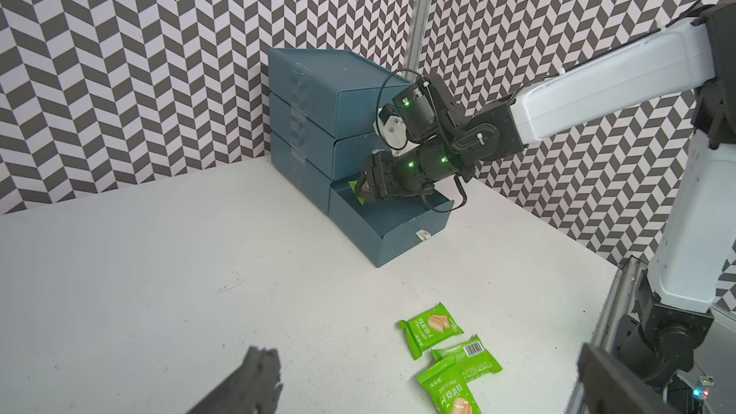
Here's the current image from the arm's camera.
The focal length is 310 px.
Can you tell if your hand is to the left of the bright green packet at (x=425, y=331)? True or false?
true
What horizontal direction in the frame should the green cookie packet at (x=475, y=359) be shifted so that it lines up with the gripper?
left
Quick question: up or down in the image to get the gripper away from the green cookie packet at (x=475, y=359)?
up
